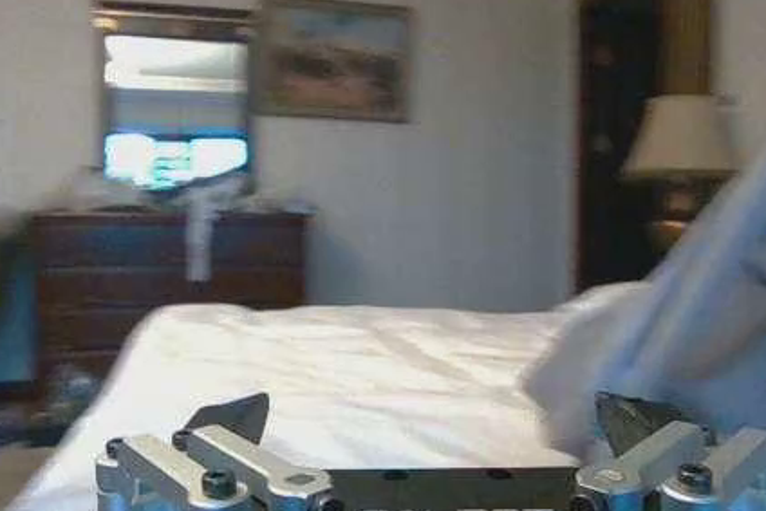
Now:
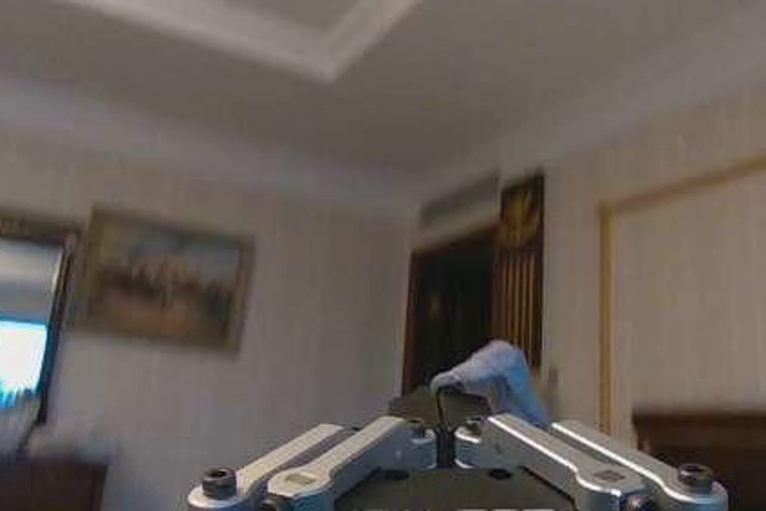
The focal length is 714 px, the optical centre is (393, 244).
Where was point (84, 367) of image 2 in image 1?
[276, 142]
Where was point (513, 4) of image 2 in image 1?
out of view
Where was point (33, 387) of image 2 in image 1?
[237, 164]
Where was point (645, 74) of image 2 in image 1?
out of view
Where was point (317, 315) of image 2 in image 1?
[482, 77]
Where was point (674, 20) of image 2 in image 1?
out of view
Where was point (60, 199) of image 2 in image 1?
out of view
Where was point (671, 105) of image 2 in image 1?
out of view
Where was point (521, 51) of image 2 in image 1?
out of view
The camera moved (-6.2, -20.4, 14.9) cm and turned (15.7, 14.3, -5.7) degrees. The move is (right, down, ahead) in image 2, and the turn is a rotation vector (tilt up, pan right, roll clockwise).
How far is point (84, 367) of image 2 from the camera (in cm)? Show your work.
Match in image 1: (276, 142)
Lens distortion: small
Corrected for the turn = (276, 142) rotated by (-15.7, -14.3, 5.7) degrees = (83, 318)
Shift in y = 318 - 367 = -49 px
Pixels from centre = 318 - 244 = 74 px
Depth = (focal length × move down - pixels from centre × move ahead) / shift = (714 × (-20.4) - 74 × 14.9) / (-49) = (-14565.6 - 1102.6) / (-49) = -15668.2 / (-49) = 319.8 cm
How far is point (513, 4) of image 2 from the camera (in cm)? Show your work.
Match in image 1: out of view, so can't triangulate
Depth by eye ≈ 246.9 cm
